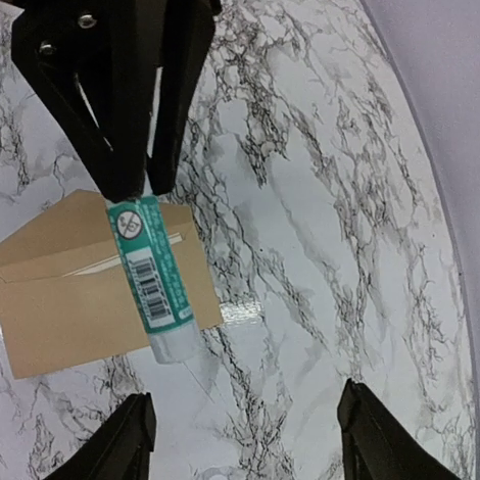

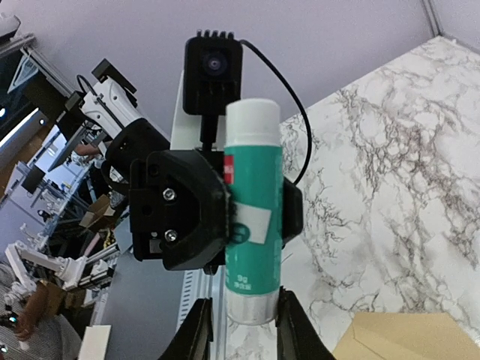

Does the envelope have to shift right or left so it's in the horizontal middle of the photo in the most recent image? left
